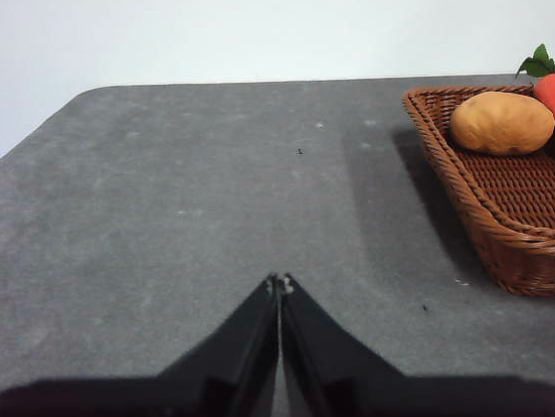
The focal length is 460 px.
Operator: Need the closer of the basket seen at 514,206 and the point at 125,364 to the camera.
a) the point at 125,364
b) the basket seen at 514,206
Robot: a) the point at 125,364
Operator: Give me the range from the camera to the point at 329,276.
a) 3 cm
b) 33 cm
c) 15 cm
d) 7 cm
Robot: b) 33 cm
Operator: Is it more than 66 cm from the camera to the point at 58,341?
a) No
b) Yes
Robot: a) No
